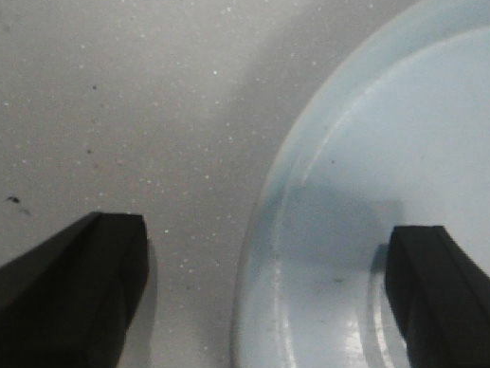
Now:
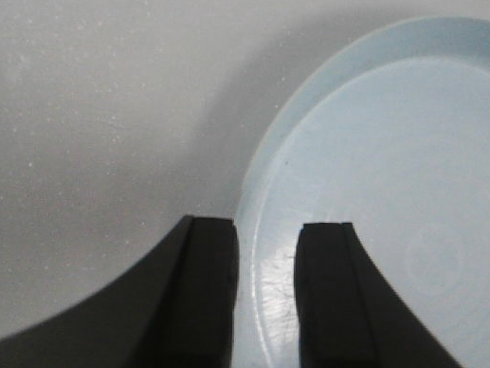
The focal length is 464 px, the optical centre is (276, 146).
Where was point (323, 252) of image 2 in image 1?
on the gripper
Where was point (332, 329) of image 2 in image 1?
on the gripper
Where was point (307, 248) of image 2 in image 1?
on the gripper
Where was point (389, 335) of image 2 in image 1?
on the gripper
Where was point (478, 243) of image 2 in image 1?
out of view
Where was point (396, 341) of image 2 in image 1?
on the gripper
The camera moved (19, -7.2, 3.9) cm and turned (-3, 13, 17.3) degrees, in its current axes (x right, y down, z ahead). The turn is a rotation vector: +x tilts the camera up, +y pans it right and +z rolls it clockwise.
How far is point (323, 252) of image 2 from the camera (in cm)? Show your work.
Match in image 1: it moves with the camera, so can't triangulate
Estimated depth ≈ 10.1 cm
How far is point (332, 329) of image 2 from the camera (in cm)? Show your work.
Match in image 1: it moves with the camera, so can't triangulate
Estimated depth ≈ 7.8 cm
